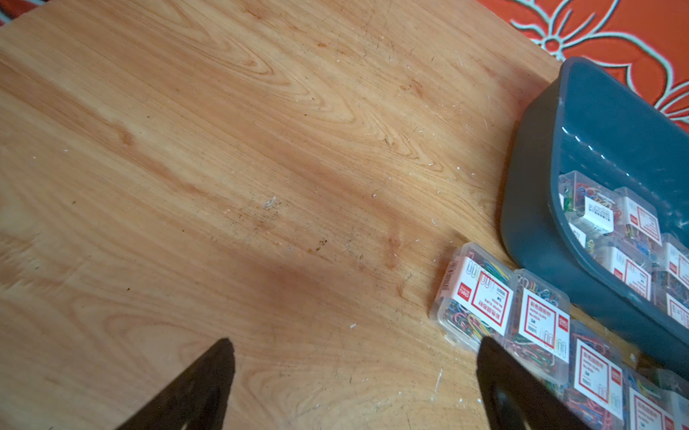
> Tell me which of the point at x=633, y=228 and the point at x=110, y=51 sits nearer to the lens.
The point at x=110, y=51.
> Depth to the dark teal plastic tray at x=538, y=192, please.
192 millimetres.
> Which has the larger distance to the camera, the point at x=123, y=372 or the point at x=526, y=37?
The point at x=526, y=37.
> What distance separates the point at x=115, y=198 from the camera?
171 millimetres.
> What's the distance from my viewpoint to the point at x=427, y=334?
195 millimetres.
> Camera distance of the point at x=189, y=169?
189 millimetres.
